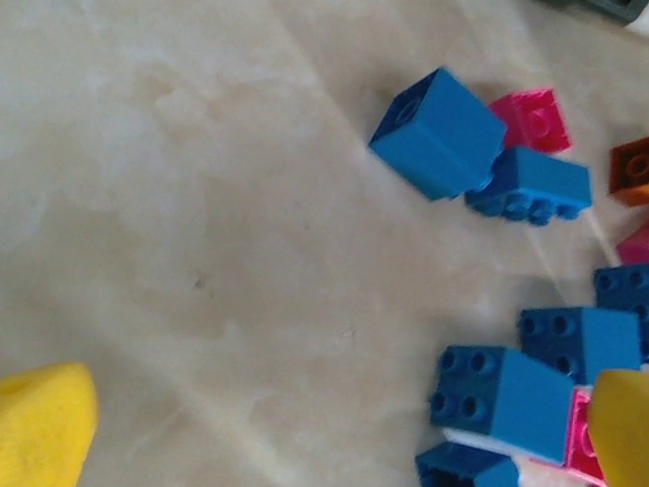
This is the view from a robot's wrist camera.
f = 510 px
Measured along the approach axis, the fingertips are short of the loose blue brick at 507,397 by 61 mm.
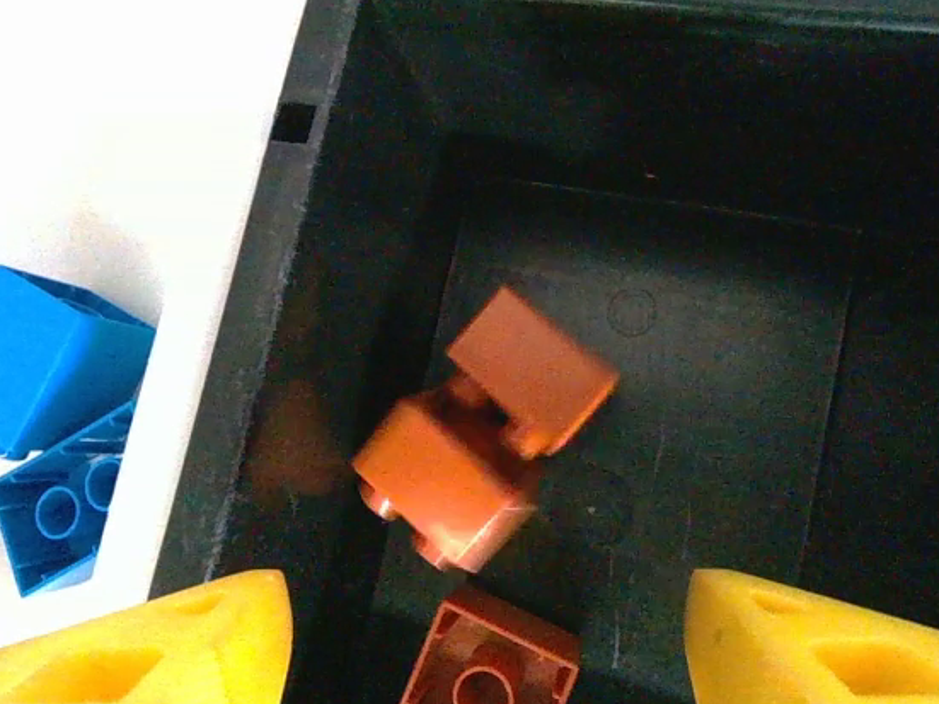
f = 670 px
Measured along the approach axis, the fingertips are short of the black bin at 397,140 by 66 mm.
